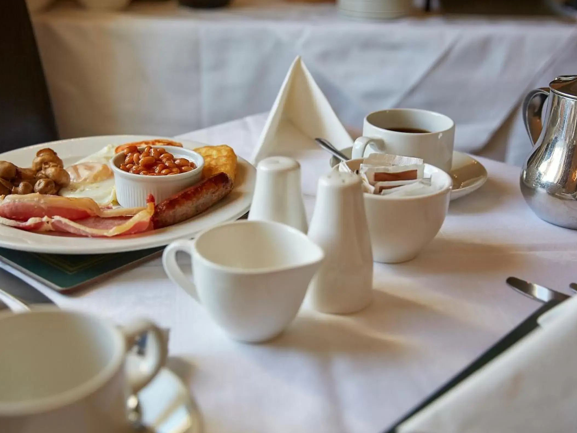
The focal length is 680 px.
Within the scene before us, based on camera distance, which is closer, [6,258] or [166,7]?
[6,258]

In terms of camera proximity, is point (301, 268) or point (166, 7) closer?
point (301, 268)

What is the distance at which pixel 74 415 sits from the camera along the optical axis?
38 centimetres

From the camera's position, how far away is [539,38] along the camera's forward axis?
156cm

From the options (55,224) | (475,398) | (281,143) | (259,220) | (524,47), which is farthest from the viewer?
(524,47)

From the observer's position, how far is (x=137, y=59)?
65.7 inches

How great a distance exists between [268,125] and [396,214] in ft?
1.33

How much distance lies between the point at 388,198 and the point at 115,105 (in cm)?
120

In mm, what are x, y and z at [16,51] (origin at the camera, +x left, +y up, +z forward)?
(535, 324, 1310)

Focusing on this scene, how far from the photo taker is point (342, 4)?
1.70 meters

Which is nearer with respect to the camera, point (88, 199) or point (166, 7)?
point (88, 199)

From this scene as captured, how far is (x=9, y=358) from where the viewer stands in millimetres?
438

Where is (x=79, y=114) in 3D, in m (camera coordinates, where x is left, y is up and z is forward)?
(0.54, 0.26, 1.73)

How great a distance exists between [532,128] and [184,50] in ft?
3.31

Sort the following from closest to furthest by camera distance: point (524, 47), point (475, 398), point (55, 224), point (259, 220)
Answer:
point (475, 398), point (259, 220), point (55, 224), point (524, 47)

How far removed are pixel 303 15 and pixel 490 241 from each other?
43.8 inches

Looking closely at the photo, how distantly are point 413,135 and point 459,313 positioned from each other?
0.27 metres

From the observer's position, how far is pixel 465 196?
0.90m

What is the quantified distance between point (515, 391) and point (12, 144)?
1.11 m

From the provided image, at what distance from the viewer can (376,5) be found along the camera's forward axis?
1652mm

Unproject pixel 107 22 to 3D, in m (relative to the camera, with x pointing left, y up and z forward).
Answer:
(0.44, 0.47, 1.64)

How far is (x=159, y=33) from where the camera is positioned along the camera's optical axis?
5.39 feet

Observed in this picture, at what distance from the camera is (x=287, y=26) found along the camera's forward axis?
162 cm
